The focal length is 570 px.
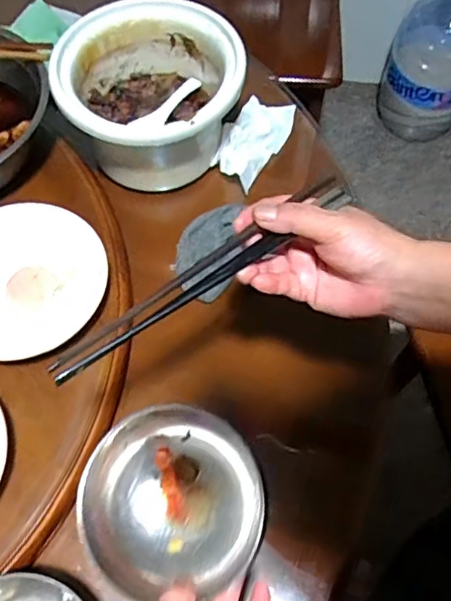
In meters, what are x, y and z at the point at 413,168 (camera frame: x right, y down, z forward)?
(0.515, -0.361, 1.612)

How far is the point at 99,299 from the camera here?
57.1 centimetres

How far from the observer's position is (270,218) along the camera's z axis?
0.392m

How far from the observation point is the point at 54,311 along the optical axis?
0.566 meters

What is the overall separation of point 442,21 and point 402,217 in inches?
18.53

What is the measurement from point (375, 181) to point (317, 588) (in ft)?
4.207

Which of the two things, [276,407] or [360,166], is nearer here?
[276,407]

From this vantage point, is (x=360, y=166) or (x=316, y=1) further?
(x=360, y=166)

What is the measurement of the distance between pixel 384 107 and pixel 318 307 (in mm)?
1399

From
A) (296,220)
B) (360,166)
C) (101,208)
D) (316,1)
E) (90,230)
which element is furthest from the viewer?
(360,166)

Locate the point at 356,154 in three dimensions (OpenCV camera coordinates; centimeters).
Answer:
(36.0, -40.2, 161.8)

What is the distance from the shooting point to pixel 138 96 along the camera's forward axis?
710 millimetres

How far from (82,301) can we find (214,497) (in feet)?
0.828

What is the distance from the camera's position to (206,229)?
64.9 cm

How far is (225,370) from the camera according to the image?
61.9 centimetres

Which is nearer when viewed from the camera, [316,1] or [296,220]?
[296,220]

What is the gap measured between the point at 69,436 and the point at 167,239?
0.277m

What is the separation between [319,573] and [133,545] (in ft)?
0.722

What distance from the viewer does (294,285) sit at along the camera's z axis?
0.416 metres

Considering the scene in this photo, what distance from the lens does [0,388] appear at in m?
0.529

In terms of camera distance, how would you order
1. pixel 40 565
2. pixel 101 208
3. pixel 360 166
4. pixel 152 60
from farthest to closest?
pixel 360 166
pixel 152 60
pixel 101 208
pixel 40 565

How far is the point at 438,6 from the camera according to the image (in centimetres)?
139.1

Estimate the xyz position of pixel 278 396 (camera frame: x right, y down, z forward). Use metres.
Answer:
(0.059, 0.109, 0.641)
